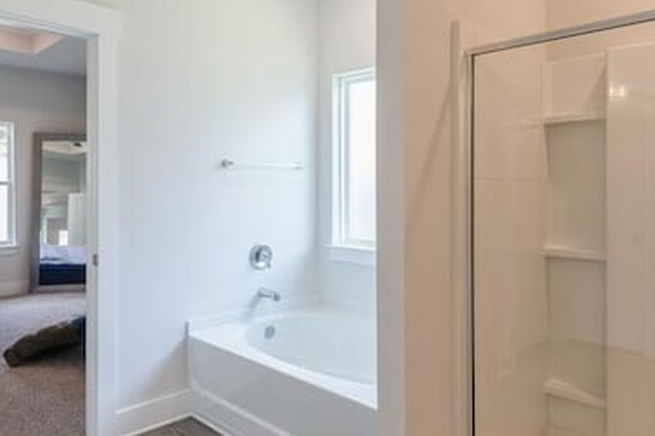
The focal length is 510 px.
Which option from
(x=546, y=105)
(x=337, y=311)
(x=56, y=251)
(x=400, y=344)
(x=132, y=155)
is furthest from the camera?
(x=56, y=251)

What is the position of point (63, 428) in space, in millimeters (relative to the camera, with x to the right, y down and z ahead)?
(-1365, 1074, 2723)

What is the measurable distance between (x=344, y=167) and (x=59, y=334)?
2.40m

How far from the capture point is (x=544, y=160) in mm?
2131

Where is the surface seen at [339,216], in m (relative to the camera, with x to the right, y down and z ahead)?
(0.08, -0.02, 3.44)

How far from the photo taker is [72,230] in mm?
6088

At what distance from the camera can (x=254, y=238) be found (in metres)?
3.16

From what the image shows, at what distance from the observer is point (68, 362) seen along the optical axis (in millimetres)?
3703

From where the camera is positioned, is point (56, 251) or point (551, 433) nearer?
point (551, 433)

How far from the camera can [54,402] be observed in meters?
3.04

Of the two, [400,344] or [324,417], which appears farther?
[324,417]

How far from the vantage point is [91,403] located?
2.56 m

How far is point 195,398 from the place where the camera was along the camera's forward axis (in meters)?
2.87

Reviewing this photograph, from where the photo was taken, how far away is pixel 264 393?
97.2 inches

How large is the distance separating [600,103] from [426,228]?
0.96 meters

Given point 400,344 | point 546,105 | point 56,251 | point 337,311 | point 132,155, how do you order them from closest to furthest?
point 400,344
point 546,105
point 132,155
point 337,311
point 56,251

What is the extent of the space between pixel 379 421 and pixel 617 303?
1055 millimetres

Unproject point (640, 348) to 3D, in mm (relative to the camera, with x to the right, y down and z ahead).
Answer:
(1162, 476, 1976)

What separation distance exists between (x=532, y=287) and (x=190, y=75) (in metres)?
2.02

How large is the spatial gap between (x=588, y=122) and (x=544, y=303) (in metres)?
0.76

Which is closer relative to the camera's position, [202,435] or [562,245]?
[562,245]

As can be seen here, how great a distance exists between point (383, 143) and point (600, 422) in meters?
1.45

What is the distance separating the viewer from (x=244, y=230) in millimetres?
3111
